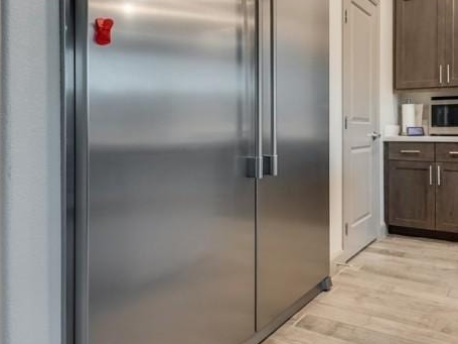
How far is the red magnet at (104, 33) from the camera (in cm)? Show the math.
Endpoints: (103, 18), (103, 46)
True size ≈ 7.7 cm
Size in the image = 46 - 18 = 28 px
Focal length ≈ 430 px
Distance from the camera = focal length * true size / size in the image = 430 * 7.7 / 28 = 118.2 cm
